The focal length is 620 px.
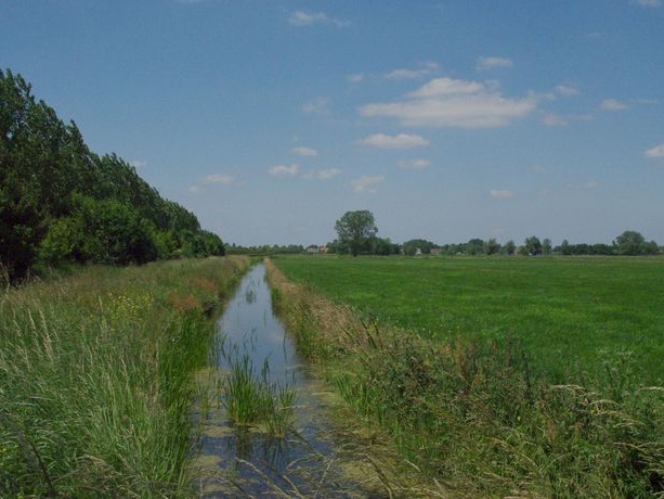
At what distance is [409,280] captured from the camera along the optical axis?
42533 millimetres

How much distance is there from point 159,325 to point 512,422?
262 inches

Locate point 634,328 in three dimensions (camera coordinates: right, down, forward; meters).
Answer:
(8.14, 2.12, 16.77)

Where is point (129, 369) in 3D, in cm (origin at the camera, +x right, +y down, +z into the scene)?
(-248, 147, 755)

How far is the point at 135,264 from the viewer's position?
4117 cm

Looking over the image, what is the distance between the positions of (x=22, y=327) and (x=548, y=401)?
6881 millimetres

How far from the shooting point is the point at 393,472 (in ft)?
20.0

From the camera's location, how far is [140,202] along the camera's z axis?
222 feet

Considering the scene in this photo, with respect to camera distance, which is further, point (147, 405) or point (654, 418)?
point (147, 405)

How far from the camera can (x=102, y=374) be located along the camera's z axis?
6714 millimetres

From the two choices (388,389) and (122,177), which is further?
(122,177)

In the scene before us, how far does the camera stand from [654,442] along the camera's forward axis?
16.9ft

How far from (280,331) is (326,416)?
1105 centimetres

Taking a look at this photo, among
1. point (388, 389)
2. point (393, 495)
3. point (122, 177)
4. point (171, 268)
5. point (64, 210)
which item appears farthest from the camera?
point (122, 177)

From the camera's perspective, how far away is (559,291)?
31.2 m

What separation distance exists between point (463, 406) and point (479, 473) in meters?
1.13

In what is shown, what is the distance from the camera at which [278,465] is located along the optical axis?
7.60 m

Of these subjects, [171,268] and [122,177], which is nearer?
[171,268]

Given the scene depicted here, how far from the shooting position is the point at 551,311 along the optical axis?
20.9 metres

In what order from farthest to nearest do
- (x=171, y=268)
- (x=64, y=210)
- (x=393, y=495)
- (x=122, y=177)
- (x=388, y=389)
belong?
(x=122, y=177), (x=64, y=210), (x=171, y=268), (x=388, y=389), (x=393, y=495)

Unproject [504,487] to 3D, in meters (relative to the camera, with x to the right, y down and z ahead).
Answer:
(1.52, 2.09, 5.47)

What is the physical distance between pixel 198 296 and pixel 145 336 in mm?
13578

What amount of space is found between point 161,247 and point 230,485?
52.3m
